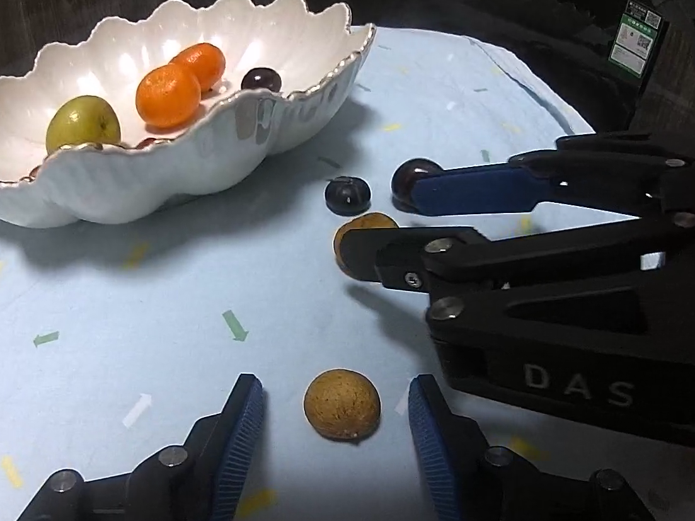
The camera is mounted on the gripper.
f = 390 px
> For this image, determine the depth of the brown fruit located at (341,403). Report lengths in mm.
Approx. 109 mm
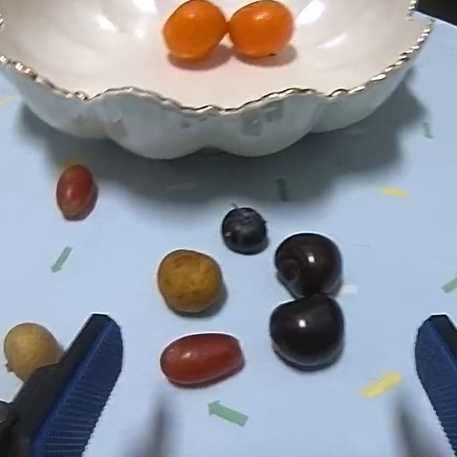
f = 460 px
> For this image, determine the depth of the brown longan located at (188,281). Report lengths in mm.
Approx. 173 mm
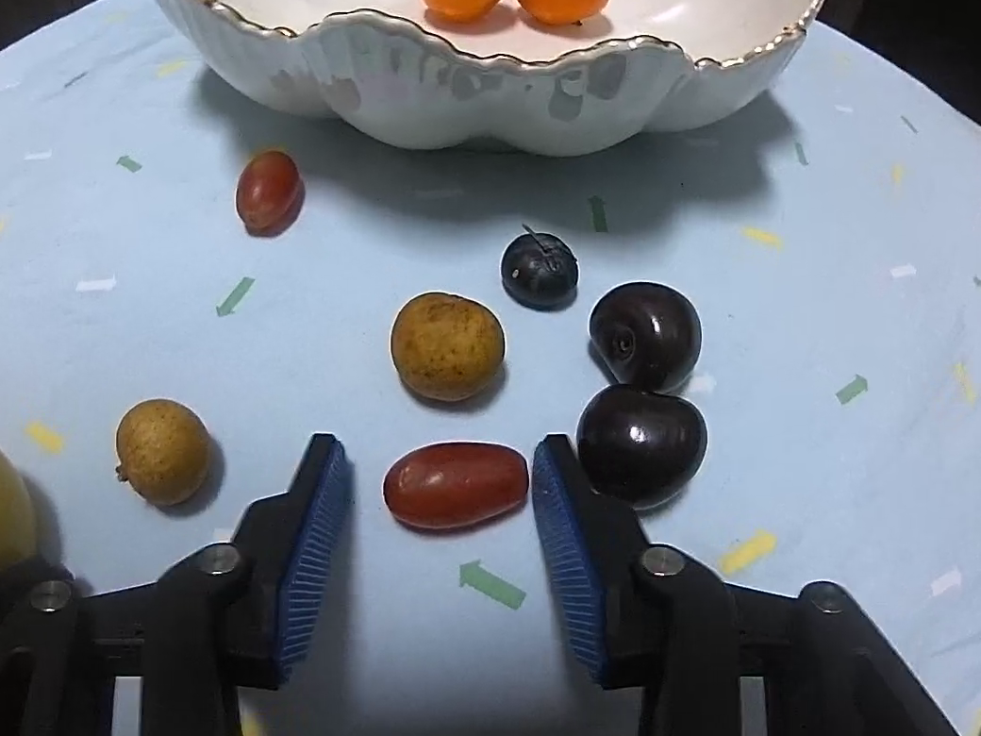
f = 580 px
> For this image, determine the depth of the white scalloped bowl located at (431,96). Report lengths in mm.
Approx. 142 mm
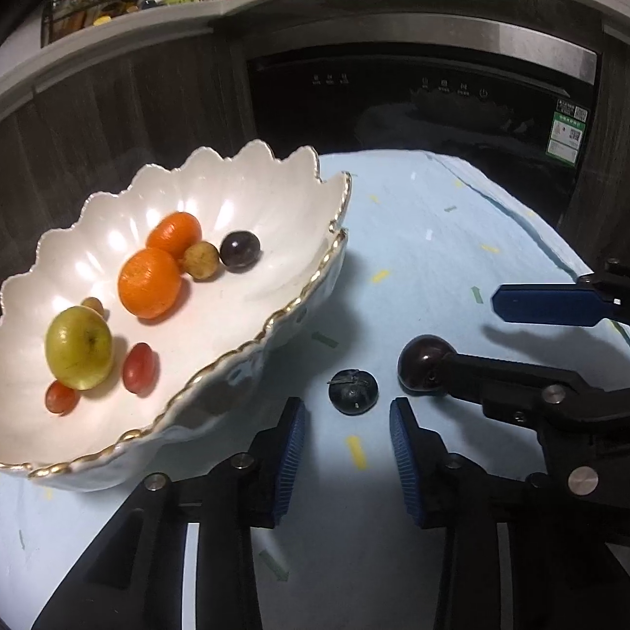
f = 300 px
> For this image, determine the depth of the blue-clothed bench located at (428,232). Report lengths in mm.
Approx. 218 mm
